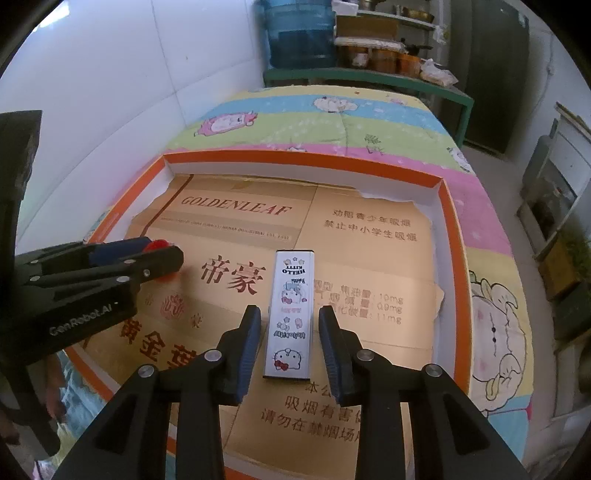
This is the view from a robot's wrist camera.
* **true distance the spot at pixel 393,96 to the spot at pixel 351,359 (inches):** 22.5
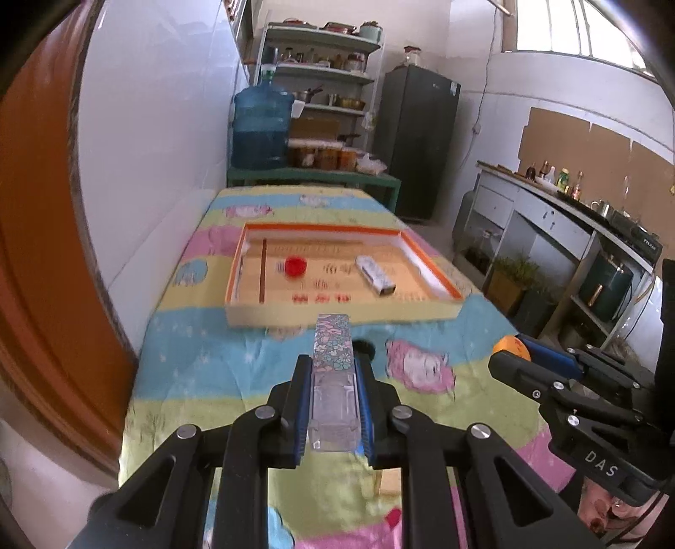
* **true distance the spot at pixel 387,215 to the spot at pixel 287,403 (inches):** 26.2
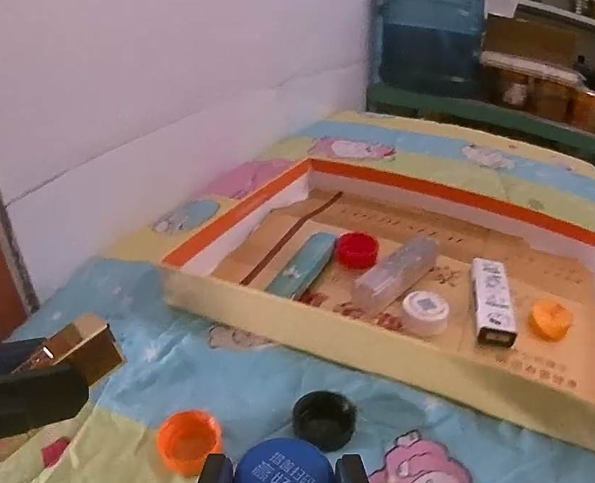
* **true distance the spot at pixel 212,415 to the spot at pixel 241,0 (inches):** 18.9
